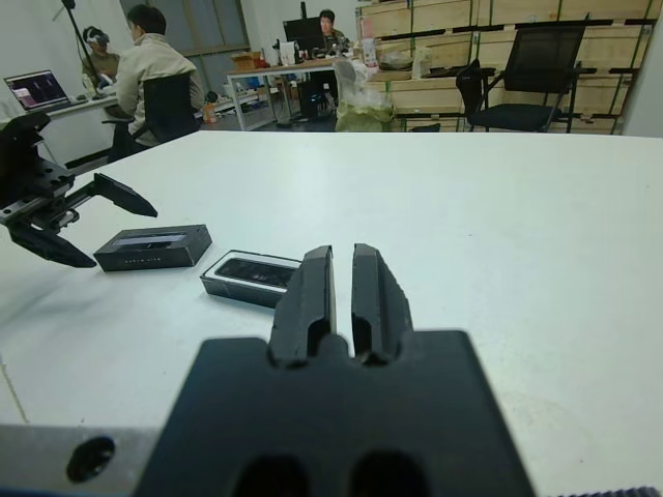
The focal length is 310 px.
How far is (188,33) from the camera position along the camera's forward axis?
3978 millimetres

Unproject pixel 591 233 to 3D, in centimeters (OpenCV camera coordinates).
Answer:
(26.0, -3.4, 31.9)

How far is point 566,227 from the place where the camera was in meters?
0.333

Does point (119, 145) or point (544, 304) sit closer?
point (544, 304)

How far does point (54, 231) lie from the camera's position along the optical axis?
0.296m

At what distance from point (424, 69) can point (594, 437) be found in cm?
299.9

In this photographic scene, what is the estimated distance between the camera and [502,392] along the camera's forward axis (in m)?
0.193

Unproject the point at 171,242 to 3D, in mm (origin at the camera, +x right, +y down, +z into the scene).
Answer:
(-192, -26, 346)

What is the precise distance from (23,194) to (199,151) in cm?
52.8

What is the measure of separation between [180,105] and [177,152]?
1402mm

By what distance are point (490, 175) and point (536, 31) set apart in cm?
219.5

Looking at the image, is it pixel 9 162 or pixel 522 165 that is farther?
pixel 522 165

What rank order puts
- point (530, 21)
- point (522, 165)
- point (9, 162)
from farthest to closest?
point (530, 21), point (522, 165), point (9, 162)

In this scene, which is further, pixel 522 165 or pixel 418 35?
pixel 418 35

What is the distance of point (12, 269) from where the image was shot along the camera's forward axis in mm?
380

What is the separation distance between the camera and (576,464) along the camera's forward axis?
0.515ft

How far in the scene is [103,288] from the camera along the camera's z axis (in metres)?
0.330

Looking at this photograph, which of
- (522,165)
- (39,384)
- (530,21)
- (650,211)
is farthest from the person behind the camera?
(530,21)

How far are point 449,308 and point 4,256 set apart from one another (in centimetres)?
58.2

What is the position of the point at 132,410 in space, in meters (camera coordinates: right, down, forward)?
(-0.142, 0.098, 0.207)

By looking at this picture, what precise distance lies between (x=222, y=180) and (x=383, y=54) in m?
2.777

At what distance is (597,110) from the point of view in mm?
2122

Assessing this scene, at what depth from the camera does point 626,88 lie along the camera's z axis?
2004mm
